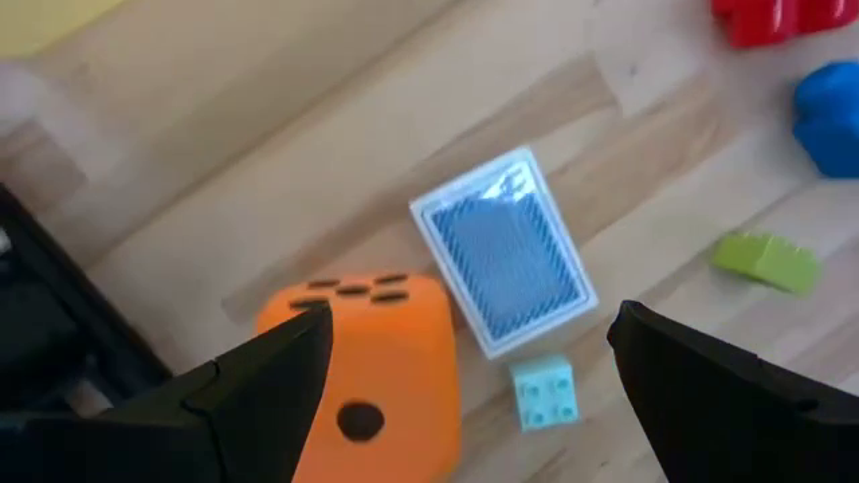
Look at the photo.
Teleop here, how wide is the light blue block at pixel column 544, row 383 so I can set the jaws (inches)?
About 1.2 in, judging by the image.
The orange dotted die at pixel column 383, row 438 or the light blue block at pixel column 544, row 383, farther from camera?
The light blue block lies farther out.
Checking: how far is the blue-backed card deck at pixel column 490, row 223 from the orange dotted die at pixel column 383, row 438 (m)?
Roughly 0.111 m in a straight line.
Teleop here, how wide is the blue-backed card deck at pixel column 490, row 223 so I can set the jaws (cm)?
My estimate is 6.6 cm.
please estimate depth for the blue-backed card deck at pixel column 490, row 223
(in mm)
218 mm.
